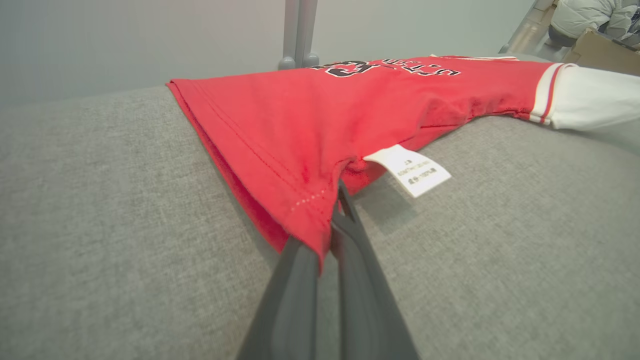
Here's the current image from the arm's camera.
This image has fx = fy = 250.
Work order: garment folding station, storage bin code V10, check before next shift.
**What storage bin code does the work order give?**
V10

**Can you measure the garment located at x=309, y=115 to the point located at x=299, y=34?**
0.452 m

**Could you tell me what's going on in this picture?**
A dark gripper is holding the edge of a red garment with black and white lettering, which is lying on a grey surface.

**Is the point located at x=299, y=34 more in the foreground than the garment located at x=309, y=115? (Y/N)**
N

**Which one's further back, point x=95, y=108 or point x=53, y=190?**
Point x=95, y=108

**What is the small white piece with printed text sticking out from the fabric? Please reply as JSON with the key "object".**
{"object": "clothing label"}

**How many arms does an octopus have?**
An octopus has eight arms.

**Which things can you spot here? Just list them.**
red garment, white label, dark gripper, grey surface

